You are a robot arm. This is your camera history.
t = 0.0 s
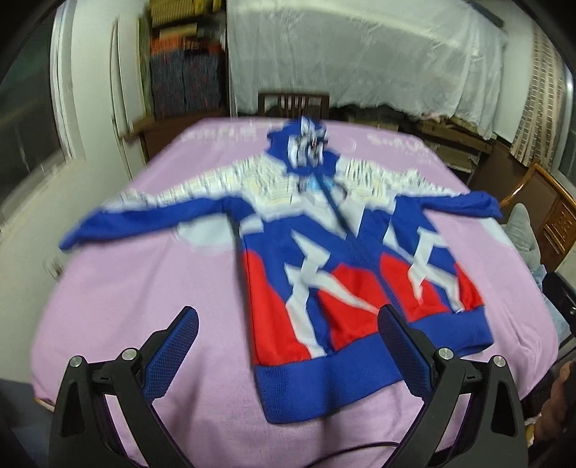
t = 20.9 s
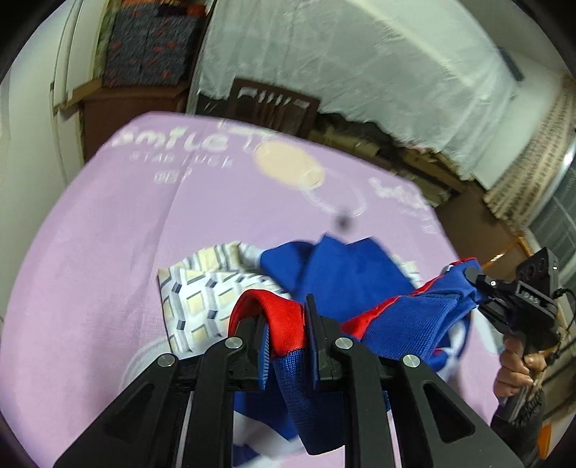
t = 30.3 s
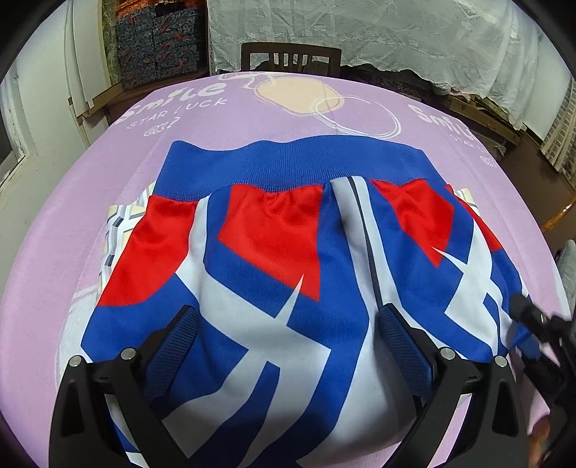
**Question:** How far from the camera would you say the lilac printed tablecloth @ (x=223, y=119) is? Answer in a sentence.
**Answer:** That's 277mm.

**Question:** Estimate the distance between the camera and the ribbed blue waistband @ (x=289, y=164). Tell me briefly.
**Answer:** 141mm, roughly.

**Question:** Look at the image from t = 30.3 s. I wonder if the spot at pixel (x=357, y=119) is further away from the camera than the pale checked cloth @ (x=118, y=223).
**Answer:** yes

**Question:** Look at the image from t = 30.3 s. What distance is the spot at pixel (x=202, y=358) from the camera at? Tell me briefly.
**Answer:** 91mm from the camera.

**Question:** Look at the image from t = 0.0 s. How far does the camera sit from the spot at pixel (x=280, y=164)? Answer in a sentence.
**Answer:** I'd estimate 426mm.

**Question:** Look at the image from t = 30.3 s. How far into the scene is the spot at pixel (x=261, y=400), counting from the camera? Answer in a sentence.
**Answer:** It's roughly 81mm from the lens.

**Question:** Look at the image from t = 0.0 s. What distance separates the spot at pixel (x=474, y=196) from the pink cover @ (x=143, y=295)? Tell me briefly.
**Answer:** Around 677mm.

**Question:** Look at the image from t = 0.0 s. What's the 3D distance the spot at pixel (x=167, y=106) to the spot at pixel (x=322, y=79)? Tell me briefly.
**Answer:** Around 1029mm.

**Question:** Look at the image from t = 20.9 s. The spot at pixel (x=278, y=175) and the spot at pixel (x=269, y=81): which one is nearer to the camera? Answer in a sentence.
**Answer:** The spot at pixel (x=278, y=175) is in front.

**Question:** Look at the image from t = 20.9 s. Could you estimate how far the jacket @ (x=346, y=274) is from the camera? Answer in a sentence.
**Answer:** I'd estimate 238mm.

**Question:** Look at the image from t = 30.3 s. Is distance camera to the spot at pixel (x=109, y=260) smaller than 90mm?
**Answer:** no

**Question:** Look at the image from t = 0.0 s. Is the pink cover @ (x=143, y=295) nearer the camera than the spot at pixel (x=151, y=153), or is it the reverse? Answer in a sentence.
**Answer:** The pink cover @ (x=143, y=295) is closer to the camera.

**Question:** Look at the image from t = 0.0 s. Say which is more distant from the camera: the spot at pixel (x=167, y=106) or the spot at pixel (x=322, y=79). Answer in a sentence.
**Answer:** The spot at pixel (x=167, y=106) is further away.

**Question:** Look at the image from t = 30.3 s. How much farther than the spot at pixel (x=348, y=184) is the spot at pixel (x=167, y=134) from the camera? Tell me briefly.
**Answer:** by 128mm

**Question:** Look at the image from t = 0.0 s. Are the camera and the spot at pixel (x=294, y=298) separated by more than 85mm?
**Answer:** yes

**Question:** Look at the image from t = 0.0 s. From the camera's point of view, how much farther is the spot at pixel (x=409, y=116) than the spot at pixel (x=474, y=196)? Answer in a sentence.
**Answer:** Depth difference is 680mm.

